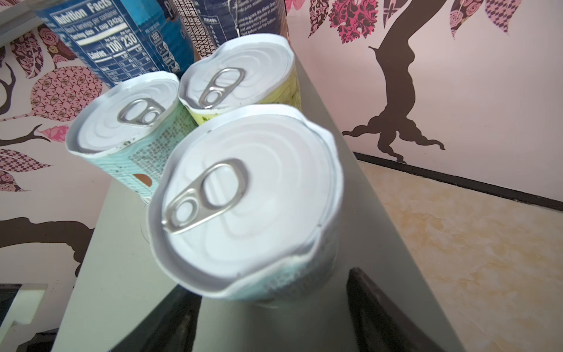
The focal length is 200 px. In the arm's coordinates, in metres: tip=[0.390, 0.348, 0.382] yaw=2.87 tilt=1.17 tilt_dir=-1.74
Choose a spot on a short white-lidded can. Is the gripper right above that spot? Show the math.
Short white-lidded can: pixel (245, 206)
Going straight down, the gripper lands at: (271, 279)
Gap right in the image ≈ 0.001 m
Gap up in the image ≈ 0.013 m
Image right, in the arm's axes = (cos(yaw), sin(yaw)) = (cos(2.87), sin(2.87)) = (-0.963, 0.268)
Image up, in the arm's axes = (-sin(yaw), cos(yaw)) = (-0.268, -0.963)
Move = gap right × image right + gap up × image up = 0.001 × (-0.963, 0.268) + 0.013 × (-0.268, -0.963) = (-0.004, -0.012) m
Goal = tip + move = (0.390, 0.348) + (-0.004, -0.012) = (0.386, 0.336) m
Length of the move = √((-0.004)² + (-0.012)²) = 0.013 m
Lined up (within 0.02 m)? 0.013 < 0.02, so yes
